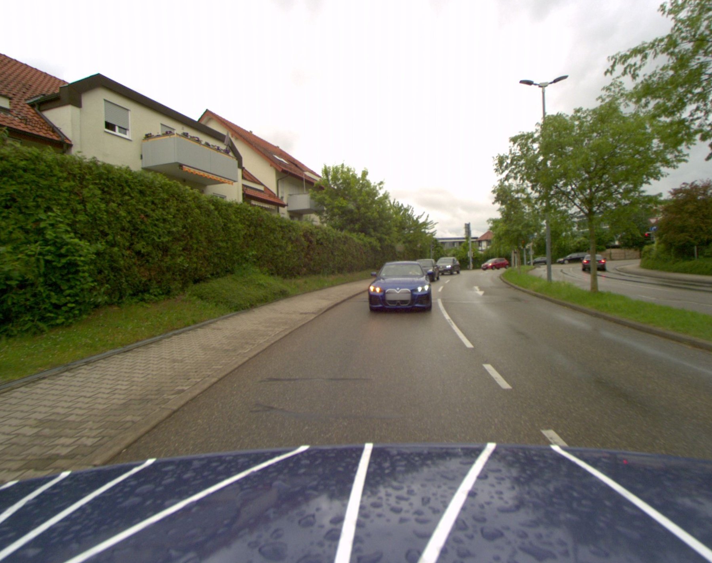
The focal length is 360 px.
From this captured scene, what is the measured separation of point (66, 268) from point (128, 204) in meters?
2.31

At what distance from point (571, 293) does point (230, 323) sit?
11.4 m

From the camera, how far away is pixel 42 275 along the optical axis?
20.8 ft

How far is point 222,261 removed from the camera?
40.5 feet

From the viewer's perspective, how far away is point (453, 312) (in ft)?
35.9

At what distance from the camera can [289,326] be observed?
30.0 ft

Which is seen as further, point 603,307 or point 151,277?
point 603,307

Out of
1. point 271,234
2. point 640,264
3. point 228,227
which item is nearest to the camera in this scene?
point 228,227

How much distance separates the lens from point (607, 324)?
8.11m

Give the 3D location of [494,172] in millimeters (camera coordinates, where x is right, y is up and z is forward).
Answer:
(4854, 3808, 12339)

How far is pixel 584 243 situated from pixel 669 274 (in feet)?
129

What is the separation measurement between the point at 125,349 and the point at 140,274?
8.01ft

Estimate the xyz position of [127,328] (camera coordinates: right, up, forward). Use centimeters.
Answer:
(-464, -95, 764)

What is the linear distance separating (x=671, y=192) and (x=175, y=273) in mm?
29237

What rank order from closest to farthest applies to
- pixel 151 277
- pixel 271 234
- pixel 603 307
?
pixel 151 277, pixel 603 307, pixel 271 234

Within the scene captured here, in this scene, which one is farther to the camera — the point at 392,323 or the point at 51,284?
the point at 392,323

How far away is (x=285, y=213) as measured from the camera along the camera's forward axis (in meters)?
29.8

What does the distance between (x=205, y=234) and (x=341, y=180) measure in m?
19.9

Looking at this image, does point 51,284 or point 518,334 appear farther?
point 518,334

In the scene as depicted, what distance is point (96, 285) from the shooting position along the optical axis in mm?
7547

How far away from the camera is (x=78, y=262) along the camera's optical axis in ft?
21.9

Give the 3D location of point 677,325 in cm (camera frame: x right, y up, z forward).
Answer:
(646, -87, 708)

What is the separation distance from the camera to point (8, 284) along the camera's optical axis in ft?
19.0
